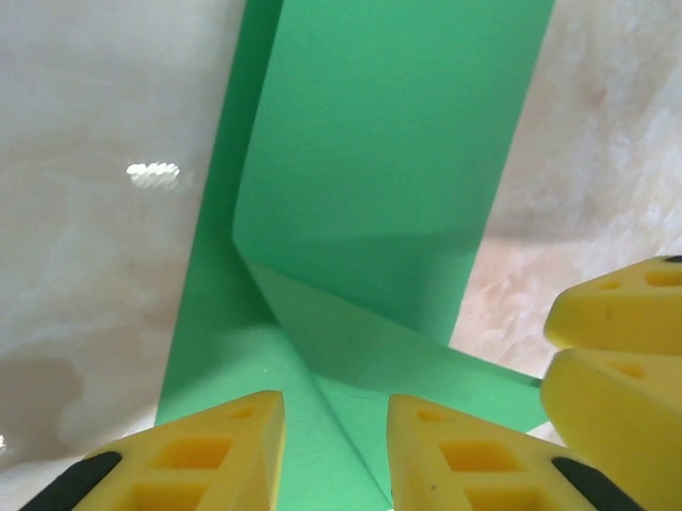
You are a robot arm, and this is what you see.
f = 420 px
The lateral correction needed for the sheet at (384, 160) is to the right.
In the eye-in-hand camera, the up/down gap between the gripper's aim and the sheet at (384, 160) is 4.6 centimeters up.
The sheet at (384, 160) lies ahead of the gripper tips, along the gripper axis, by 4.6 centimeters.
